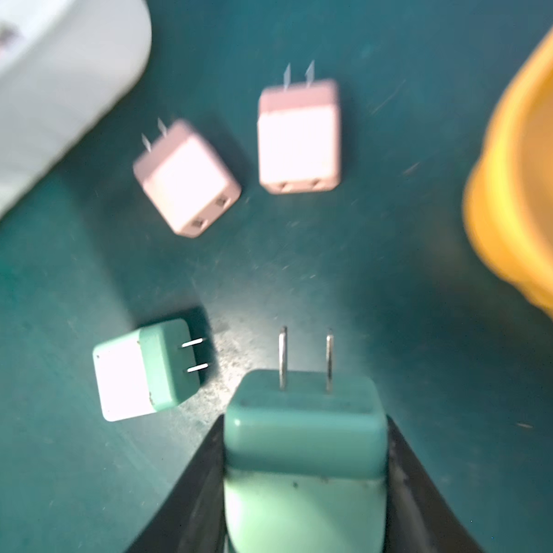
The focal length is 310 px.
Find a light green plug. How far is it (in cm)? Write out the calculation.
Position in the image: (306, 423)
Edge pixels: (224, 440), (387, 440)
Size in the image = 387 − 224 = 163 px
True size ≈ 3.9 cm
Distance = focal length × true size ÷ size in the image = 310 × 3.9 ÷ 163 = 7.4 cm
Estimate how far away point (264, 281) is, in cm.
18.3
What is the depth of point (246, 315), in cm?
18.3
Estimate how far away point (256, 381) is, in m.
0.088
